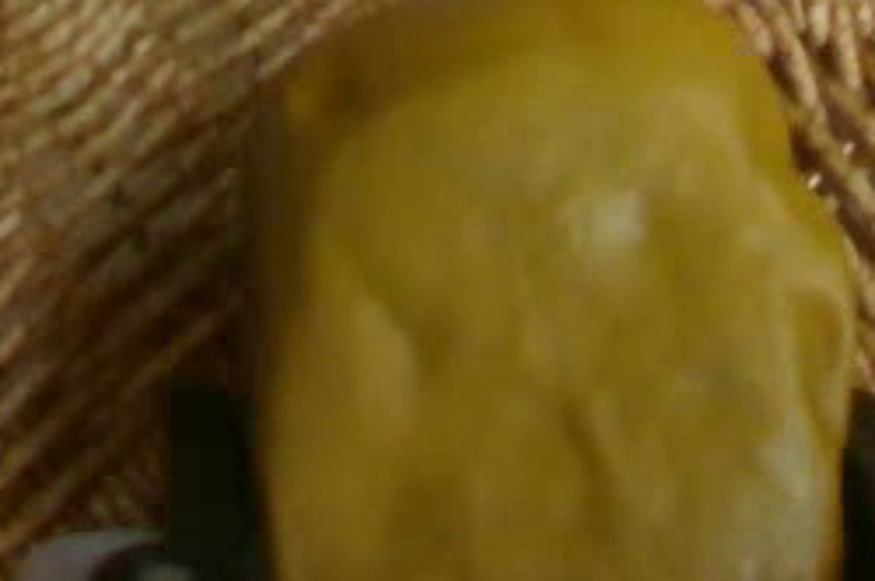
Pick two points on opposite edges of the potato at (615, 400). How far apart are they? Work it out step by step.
Real span ~ 4.3 cm
Opposite edges: (258, 408), (852, 395)
Apparent span = sqrt((852 - 258)**2 + (408 - 395)**2) = 594 px
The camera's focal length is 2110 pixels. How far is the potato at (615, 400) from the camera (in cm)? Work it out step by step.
Depth = focal length * real span / apparent span = 2110 * 4.3 / 594 = 15.3 cm
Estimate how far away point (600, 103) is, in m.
0.16
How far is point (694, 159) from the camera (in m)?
0.16
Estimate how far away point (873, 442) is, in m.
0.16
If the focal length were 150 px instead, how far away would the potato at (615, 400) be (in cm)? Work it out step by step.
Depth = focal length * real span / apparent span = 150 * 4.3 / 594 = 1.1 cm
